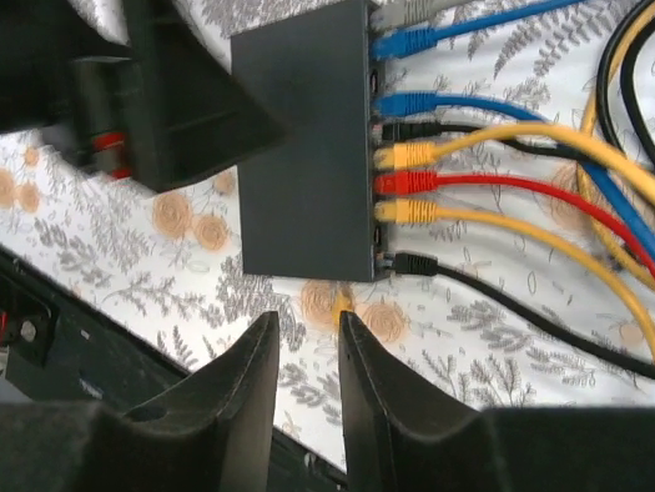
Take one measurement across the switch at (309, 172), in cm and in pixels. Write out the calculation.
True size ≈ 15.6 cm
Endpoints: (303, 13), (313, 277)
Size in the image = √((313 − 303)² + (277 − 13)²) = 264 px
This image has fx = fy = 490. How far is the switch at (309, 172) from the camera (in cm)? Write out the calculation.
Depth = focal length × true size ÷ size in the image = 490 × 15.6 ÷ 264 = 29.0 cm
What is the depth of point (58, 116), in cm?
20.3
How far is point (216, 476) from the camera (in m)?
0.060
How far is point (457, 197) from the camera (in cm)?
29.0
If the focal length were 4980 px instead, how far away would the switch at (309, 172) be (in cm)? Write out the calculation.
Depth = focal length × true size ÷ size in the image = 4980 × 15.6 ÷ 264 = 294.3 cm
